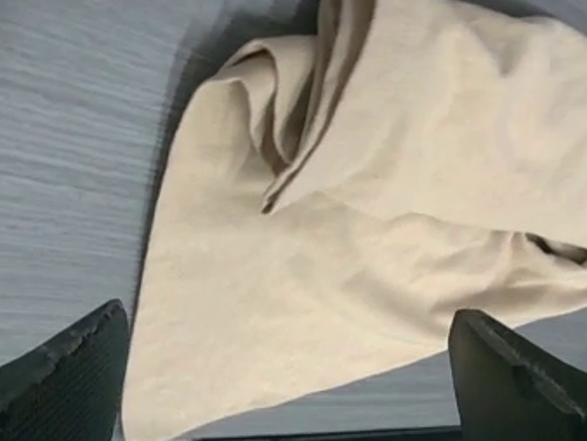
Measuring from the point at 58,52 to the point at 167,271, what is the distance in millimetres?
104

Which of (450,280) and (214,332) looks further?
(450,280)

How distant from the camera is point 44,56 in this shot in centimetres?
21.2

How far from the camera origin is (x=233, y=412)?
0.360 m

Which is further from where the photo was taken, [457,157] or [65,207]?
[457,157]

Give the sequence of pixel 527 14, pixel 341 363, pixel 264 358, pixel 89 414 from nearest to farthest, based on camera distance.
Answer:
pixel 89 414, pixel 527 14, pixel 264 358, pixel 341 363

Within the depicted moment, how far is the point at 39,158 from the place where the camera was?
230 mm

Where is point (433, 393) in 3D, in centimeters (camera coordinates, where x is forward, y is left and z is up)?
(45.6, -9.4, -11.6)

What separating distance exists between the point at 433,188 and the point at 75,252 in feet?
0.531

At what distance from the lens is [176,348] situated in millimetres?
313

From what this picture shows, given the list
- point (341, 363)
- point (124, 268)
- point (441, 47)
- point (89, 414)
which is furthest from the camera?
point (341, 363)

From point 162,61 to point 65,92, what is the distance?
0.110 feet

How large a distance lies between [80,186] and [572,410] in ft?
0.648

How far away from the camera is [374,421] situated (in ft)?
1.442

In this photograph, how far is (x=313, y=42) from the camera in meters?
0.239

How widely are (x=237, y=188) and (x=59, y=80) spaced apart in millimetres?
83

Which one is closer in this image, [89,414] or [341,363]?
[89,414]

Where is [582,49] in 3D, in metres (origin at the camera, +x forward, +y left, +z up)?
(0.311, -0.134, 0.079)

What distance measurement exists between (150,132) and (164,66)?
0.025 meters

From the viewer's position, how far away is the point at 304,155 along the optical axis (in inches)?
9.55

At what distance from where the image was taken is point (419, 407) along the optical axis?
45.8 centimetres

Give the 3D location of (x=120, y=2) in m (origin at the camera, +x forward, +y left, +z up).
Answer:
(0.214, 0.054, 0.068)

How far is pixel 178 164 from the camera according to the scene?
25.4 cm
